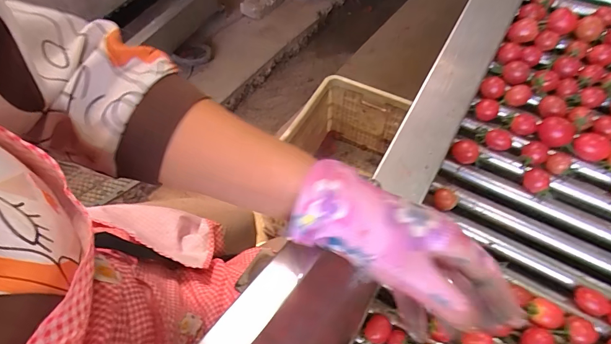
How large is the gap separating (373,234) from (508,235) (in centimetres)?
25.4

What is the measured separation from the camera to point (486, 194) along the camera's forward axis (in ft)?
1.343

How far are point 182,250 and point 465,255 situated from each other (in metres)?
0.425

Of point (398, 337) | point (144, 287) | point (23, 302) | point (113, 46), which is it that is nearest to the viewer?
point (23, 302)

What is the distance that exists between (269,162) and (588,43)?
436mm

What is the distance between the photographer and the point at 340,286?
0.310m

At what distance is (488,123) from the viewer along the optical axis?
1.406ft

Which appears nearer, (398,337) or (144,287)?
(398,337)

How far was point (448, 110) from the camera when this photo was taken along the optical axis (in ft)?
1.348

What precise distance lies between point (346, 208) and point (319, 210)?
0.017 meters

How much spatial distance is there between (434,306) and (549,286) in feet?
0.756

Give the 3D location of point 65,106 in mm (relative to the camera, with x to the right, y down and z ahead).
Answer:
(-163, -44, 245)

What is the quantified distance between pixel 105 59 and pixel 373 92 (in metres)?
0.953

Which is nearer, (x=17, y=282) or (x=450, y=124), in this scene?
(x=17, y=282)

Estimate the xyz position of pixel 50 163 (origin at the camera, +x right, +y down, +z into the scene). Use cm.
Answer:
(-14.9, -0.5, 21.1)

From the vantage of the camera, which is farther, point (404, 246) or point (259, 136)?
point (259, 136)

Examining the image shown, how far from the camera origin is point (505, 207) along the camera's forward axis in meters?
0.400

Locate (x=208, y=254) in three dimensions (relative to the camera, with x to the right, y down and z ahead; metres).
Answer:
(-0.147, 0.125, 0.544)

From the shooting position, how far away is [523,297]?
353mm

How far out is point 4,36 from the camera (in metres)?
0.216

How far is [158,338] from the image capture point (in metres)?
0.375

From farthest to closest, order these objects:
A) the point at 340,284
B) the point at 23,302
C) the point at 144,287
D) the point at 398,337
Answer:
the point at 144,287, the point at 398,337, the point at 340,284, the point at 23,302

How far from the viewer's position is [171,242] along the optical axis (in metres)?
0.541
